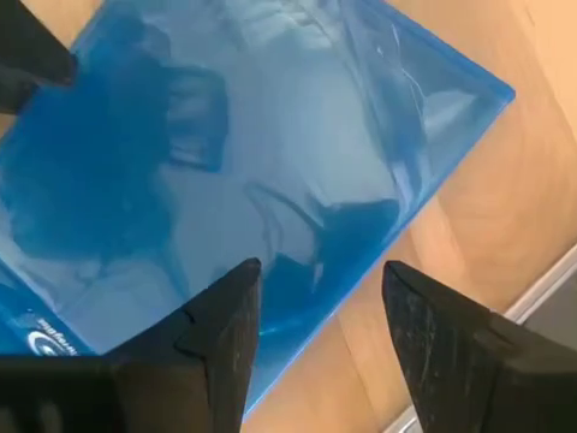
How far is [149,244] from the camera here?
15.3cm

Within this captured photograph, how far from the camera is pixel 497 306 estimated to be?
0.12m

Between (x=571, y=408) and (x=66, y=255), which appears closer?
(x=571, y=408)

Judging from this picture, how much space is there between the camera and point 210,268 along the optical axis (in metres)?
0.15

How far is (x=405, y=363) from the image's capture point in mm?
88

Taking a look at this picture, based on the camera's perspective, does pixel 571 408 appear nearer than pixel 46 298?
Yes

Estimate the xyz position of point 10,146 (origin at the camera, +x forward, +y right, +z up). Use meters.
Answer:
(0.158, -0.114, 0.029)

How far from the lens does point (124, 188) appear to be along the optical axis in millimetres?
154

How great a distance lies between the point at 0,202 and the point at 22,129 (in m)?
0.03

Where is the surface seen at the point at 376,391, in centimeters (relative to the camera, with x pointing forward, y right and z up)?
(12.9, 2.9, -5.8)

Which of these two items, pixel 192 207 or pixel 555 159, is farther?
pixel 192 207

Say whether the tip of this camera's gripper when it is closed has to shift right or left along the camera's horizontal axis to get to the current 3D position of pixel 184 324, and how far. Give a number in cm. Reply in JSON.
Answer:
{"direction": "left", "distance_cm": 2.7}

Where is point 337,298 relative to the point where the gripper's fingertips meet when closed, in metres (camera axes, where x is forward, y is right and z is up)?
(0.033, 0.008, -0.011)

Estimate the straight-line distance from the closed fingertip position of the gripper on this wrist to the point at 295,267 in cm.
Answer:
3.6

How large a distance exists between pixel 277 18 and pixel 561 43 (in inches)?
3.77

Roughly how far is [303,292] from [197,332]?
8.3 cm

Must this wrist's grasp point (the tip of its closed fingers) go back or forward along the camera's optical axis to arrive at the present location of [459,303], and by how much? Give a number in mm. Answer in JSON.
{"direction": "back", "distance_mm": 34}

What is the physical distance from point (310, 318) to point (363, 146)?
0.215 ft

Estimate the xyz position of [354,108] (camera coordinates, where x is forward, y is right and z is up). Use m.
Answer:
(0.144, 0.024, 0.039)

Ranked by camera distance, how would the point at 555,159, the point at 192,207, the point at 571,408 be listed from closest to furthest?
the point at 571,408, the point at 555,159, the point at 192,207

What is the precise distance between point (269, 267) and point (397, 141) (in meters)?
0.07

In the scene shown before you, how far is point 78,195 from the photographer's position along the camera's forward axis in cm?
15.6

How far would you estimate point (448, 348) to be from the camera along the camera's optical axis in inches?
2.72

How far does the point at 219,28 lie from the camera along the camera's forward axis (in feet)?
0.48

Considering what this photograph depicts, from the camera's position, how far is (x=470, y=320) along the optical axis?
6.8cm

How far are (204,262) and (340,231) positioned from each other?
53 millimetres

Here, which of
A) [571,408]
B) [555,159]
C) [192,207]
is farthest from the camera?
[192,207]
